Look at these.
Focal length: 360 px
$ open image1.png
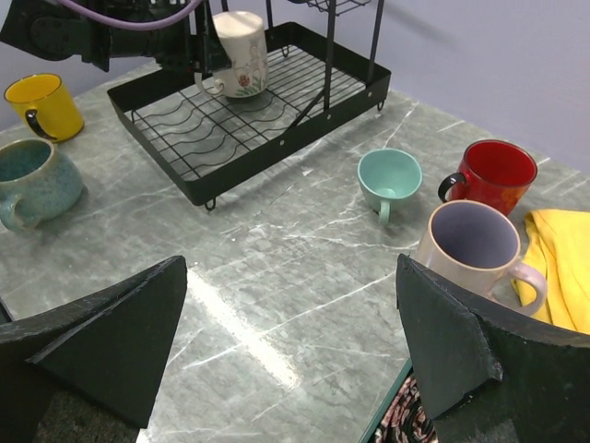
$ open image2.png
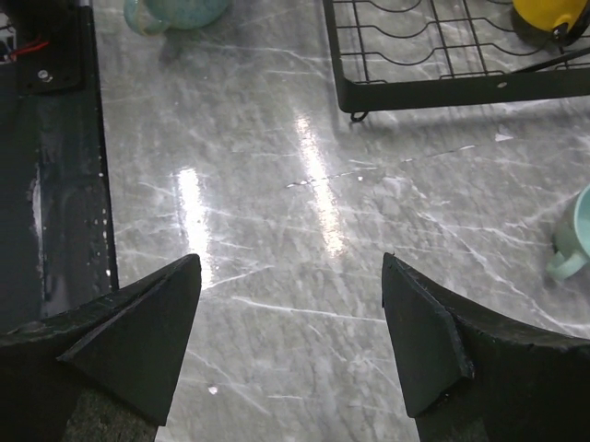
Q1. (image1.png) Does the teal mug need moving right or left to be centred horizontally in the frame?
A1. left

